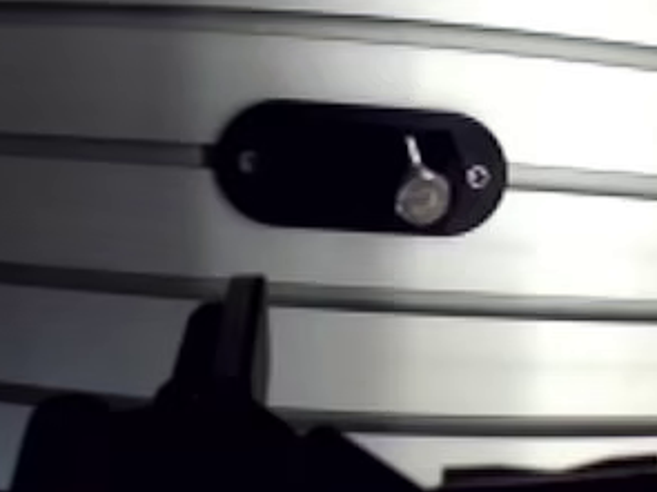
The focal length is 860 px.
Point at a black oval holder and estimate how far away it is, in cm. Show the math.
Position in the image: (324, 168)
Edges: (205, 158), (509, 177)
Apparent span = √((509 − 205)² + (177 − 158)²) = 305 px
Real span ≈ 10.9 cm
Distance from the camera = focal length × real span ÷ apparent span = 860 × 10.9 ÷ 305 = 30.7 cm
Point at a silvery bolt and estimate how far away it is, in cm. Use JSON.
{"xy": [419, 194], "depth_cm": 26.3}
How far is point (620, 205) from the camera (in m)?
0.317
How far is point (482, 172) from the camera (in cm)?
30.4
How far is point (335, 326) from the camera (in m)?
0.320
